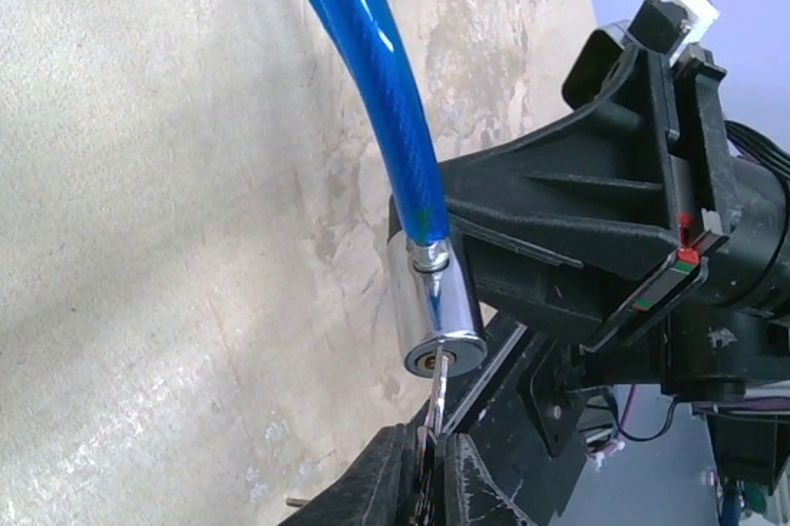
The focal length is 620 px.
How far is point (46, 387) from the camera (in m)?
0.184
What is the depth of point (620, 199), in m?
0.201
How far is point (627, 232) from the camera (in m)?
0.184
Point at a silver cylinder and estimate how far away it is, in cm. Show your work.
Pixel: (435, 298)
Edges: (396, 309), (474, 297)
Size in the image = sqrt((474 - 396)**2 + (309 - 297)**2) = 79 px
Actual size ~ 2.2 cm
Distance = focal length * actual size / size in the image = 620 * 2.2 / 79 = 17.3 cm
